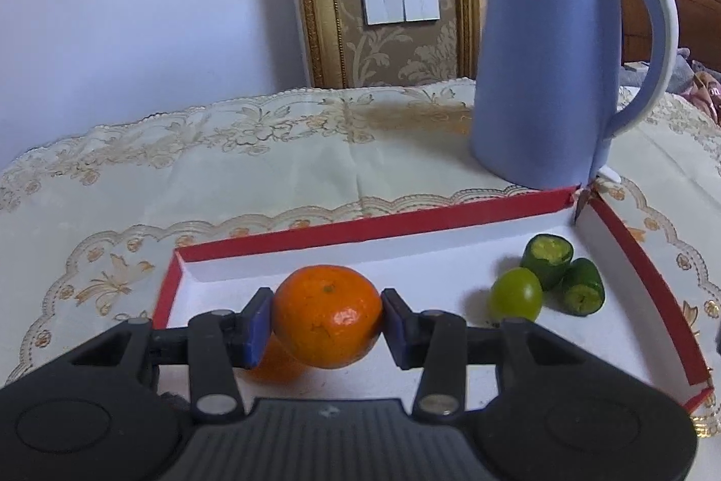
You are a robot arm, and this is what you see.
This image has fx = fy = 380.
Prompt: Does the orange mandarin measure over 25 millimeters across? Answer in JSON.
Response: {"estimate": true}

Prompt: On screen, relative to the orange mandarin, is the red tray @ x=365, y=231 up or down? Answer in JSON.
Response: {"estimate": "up"}

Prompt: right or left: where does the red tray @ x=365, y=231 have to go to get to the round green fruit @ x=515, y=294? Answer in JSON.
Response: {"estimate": "right"}

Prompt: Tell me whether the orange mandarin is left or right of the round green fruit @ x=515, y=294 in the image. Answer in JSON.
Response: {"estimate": "left"}

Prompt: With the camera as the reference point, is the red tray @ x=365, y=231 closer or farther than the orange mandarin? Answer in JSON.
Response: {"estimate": "farther"}

